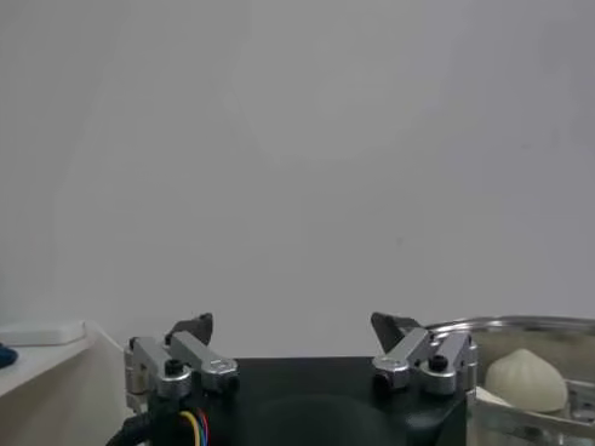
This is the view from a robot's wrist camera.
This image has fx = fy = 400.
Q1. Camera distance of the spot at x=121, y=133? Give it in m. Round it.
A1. 0.68

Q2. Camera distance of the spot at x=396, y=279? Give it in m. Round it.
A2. 0.68

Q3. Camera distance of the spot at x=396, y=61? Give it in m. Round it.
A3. 0.69

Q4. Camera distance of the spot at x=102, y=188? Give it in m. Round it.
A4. 0.68

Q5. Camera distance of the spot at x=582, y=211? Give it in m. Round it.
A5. 0.69

